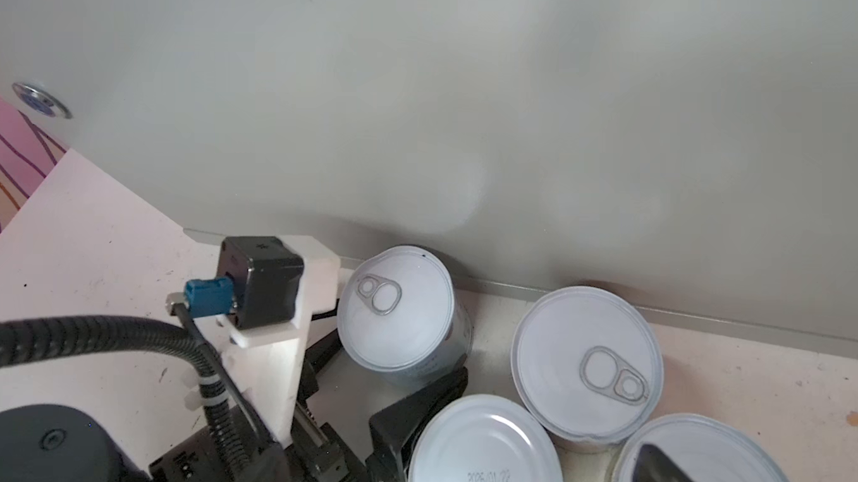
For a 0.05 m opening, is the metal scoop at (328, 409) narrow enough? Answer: Not in the image.
Is there a stamped date in this image? Answer: Yes.
is there an upright pull-tab can here Answer: Yes.
